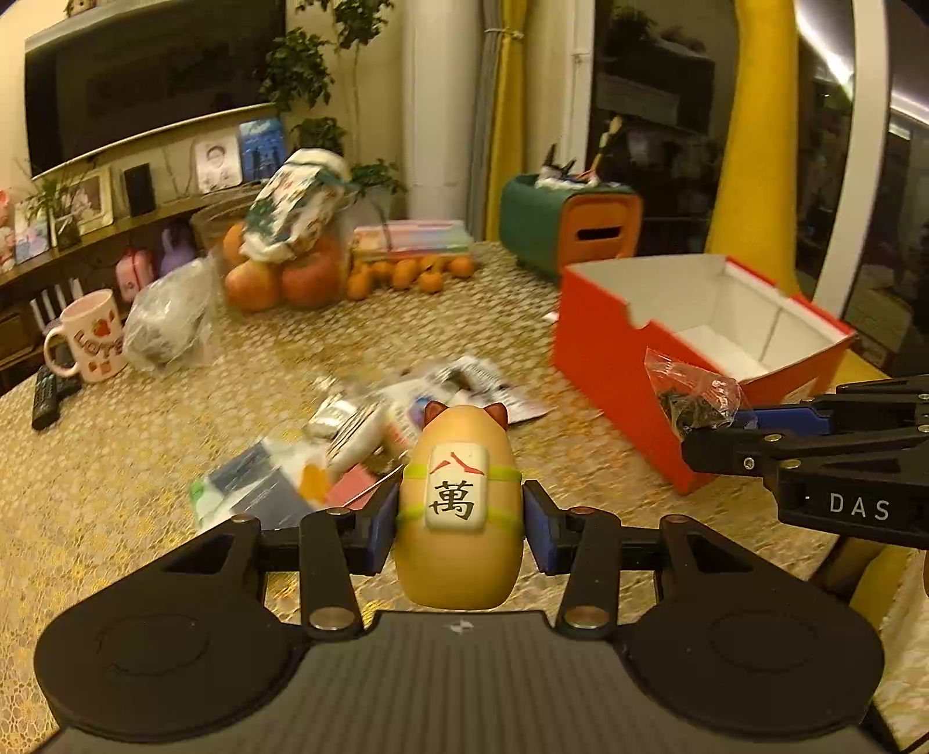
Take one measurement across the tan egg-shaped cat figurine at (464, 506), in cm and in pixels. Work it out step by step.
Real size: about 3.8 cm
Opposite edges: (399, 504), (522, 508)
Size in pixels = sqrt((522 - 399)^2 + (508 - 504)^2) = 123 px
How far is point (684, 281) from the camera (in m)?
0.471
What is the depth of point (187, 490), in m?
0.299
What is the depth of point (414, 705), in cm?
4.3
